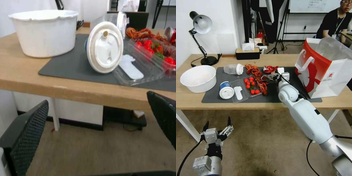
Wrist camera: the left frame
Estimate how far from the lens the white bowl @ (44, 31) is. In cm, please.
about 33.6 centimeters

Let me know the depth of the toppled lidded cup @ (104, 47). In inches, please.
about 10.5 inches

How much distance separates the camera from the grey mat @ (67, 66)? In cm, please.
about 33.5 centimeters

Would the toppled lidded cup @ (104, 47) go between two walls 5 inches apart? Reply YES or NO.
YES

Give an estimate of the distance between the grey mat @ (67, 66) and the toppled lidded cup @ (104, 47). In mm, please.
about 117 millimeters

